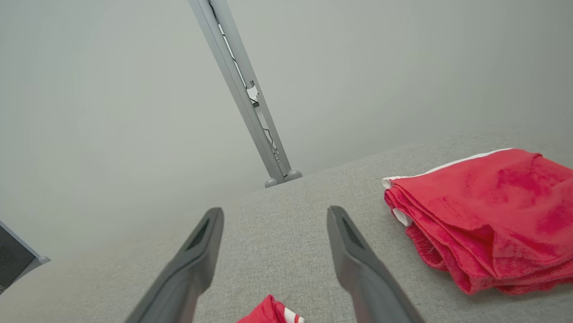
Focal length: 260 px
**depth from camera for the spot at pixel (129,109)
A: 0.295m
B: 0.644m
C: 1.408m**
B

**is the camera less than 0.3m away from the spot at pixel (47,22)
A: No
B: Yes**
A

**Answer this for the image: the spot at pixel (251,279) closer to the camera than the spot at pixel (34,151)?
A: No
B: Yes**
B

